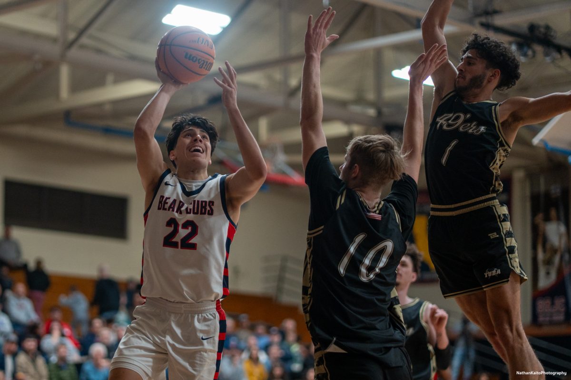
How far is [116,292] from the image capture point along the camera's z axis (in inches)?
761

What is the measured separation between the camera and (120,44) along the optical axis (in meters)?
18.6

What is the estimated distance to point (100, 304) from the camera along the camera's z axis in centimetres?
1922

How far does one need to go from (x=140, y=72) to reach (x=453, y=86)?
11.8m

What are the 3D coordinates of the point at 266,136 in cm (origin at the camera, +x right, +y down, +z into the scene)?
(-56, -160, 2266)

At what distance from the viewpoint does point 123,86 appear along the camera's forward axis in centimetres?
1912

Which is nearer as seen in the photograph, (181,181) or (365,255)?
(365,255)

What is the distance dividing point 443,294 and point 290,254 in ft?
71.4

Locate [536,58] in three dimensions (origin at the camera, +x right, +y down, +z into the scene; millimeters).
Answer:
(6023, -3168, 18188)

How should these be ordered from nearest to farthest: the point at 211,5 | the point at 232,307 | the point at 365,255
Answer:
the point at 365,255, the point at 211,5, the point at 232,307

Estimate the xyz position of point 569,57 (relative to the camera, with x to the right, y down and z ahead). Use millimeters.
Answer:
(5614, -2631, 14992)

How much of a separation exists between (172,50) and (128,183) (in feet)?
61.4

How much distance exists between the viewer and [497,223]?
5.08 m

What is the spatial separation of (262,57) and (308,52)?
15828mm

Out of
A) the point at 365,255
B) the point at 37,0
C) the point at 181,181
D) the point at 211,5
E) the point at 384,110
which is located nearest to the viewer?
the point at 365,255

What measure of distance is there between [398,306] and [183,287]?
148 centimetres

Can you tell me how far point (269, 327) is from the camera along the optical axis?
2298 centimetres

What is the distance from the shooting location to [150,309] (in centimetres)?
505

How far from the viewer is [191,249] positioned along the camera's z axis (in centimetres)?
507

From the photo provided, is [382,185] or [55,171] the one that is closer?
[382,185]

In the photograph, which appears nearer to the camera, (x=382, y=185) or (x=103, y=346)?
(x=382, y=185)

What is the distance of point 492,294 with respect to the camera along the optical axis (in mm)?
5008

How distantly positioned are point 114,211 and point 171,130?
60.3ft
